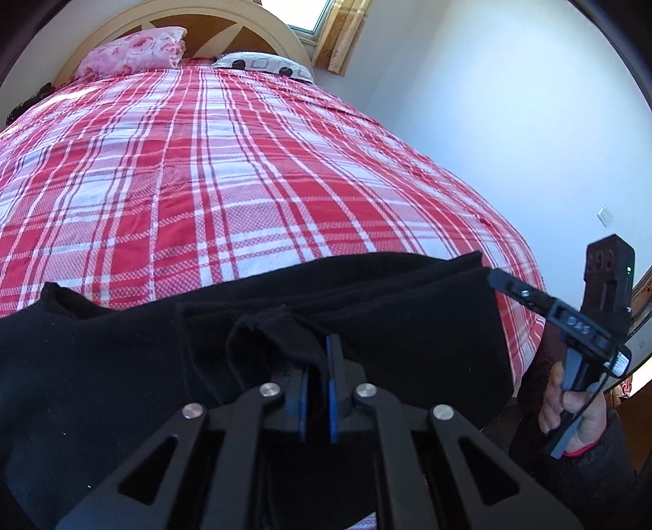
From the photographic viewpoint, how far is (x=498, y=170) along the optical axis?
44.68 inches

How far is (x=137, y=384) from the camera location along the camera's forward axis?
9.1 cm

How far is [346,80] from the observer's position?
153.3 cm

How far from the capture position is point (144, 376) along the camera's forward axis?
9.4 centimetres

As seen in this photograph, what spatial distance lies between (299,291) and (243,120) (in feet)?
1.286

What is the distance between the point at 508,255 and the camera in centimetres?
33.9

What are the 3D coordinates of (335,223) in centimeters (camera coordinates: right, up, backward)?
(1.4, 4.5, -20.4)

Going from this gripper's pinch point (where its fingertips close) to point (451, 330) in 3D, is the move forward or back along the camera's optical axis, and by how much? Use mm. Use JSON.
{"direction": "forward", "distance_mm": 26}

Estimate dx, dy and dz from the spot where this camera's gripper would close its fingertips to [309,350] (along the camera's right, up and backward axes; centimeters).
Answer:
(-0.4, 0.5, 3.1)

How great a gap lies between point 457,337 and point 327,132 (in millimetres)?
493

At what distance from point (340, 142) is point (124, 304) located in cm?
46.4

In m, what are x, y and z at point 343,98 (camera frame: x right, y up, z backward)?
(0.204, 1.474, -1.660)

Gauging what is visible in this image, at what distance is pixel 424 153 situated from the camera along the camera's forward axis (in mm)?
1550

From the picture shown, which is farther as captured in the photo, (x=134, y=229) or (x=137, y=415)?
(x=134, y=229)

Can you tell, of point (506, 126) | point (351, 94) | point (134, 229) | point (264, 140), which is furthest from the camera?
point (351, 94)

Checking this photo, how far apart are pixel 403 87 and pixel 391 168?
1771mm

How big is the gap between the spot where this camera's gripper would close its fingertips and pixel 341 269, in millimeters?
50

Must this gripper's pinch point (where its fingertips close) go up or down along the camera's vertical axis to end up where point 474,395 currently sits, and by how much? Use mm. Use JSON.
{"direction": "down", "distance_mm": 57}

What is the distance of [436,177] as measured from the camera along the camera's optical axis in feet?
1.773

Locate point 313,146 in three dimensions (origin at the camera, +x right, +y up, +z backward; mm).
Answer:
(-9, 214, -368)

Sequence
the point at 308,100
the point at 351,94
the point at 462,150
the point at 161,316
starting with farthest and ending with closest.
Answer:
1. the point at 351,94
2. the point at 462,150
3. the point at 308,100
4. the point at 161,316

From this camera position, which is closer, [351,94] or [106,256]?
[106,256]

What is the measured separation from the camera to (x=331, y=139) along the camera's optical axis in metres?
0.441

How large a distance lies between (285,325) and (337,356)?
3.1 cm

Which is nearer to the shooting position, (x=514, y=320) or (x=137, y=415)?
(x=137, y=415)

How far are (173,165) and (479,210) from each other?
0.541m

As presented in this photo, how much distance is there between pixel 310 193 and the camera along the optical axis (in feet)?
0.743
